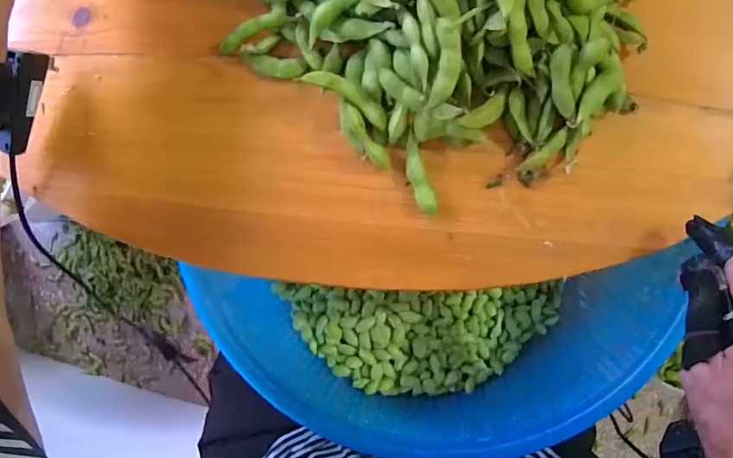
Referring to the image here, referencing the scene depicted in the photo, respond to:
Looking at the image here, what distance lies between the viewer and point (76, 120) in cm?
32.4

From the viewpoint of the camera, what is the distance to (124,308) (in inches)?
43.28

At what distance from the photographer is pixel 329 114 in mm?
313

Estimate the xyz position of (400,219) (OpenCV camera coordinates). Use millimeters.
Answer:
(20, -6, 312)

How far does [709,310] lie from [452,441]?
7.91 inches

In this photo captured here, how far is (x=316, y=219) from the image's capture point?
31.4 centimetres

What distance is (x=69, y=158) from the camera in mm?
322

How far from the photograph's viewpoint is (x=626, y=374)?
344 millimetres

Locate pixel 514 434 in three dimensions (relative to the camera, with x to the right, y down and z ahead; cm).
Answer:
(11.0, 15.3, 36.0)

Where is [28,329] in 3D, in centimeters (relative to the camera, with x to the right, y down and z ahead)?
(-83.7, 27.1, 111.2)

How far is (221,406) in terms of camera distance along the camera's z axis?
0.554 m

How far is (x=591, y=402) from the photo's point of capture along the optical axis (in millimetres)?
346

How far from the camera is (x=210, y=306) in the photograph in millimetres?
388
